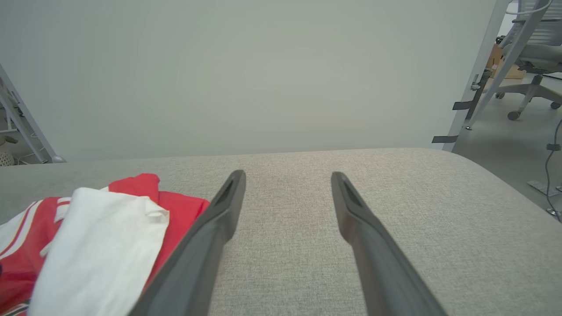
**Which is closer to where the photo was taken from, pixel (x=273, y=157) or pixel (x=229, y=37)?**
pixel (x=273, y=157)

**So how far away from us is the plain pale wall located at (x=264, y=66) in this picture? [millimetres] Just the number.**
500

**farther from camera: pixel (x=86, y=166) or pixel (x=437, y=17)?**
pixel (x=437, y=17)

**Can you see whether pixel (x=284, y=35) or pixel (x=469, y=127) is farther from the camera?**
pixel (x=469, y=127)

